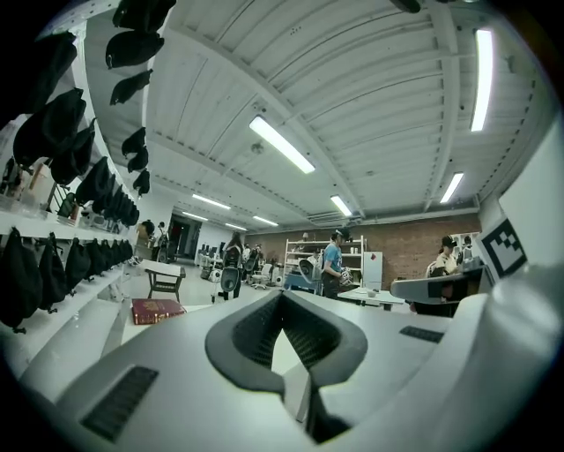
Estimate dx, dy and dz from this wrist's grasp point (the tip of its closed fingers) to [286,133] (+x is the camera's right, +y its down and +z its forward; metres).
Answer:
(0.081, -1.470, 1.693)

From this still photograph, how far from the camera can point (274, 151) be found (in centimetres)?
221.3

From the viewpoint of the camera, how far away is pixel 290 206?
14.056 feet

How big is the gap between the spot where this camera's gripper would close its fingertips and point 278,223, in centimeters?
560.9

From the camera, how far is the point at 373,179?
2.515 metres

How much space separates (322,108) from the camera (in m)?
1.317

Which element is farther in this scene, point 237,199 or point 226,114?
point 237,199

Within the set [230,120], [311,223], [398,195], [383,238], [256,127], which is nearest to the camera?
[256,127]

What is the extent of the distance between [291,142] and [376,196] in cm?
292.0

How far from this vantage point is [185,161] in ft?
8.162

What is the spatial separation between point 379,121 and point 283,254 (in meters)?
5.164

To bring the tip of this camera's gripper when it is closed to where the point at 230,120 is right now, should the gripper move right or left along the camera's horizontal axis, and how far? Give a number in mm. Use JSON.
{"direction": "left", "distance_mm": 761}

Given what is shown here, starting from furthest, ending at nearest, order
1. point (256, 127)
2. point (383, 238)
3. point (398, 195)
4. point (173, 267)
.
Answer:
point (383, 238) → point (398, 195) → point (173, 267) → point (256, 127)

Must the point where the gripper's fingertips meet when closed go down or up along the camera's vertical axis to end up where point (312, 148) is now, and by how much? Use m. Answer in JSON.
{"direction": "up", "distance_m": 1.206}

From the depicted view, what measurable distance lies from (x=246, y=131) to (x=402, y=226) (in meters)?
5.011

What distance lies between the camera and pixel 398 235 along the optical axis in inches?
136.04

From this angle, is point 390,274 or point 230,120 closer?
point 230,120

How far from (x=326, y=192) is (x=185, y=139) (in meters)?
3.378

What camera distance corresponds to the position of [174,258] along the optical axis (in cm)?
426.0

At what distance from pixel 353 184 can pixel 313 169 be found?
55.74 inches

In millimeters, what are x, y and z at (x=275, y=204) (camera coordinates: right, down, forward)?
(-193, -747, 4511)

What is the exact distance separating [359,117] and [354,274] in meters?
3.844

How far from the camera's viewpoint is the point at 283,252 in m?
5.589

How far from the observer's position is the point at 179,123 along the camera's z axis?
153.6cm

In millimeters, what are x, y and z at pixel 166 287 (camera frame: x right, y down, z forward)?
(-1872, 998, 1660)

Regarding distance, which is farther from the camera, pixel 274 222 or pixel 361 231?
pixel 274 222

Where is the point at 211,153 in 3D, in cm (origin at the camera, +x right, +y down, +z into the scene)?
(-140.2, -146.6, 230.2)
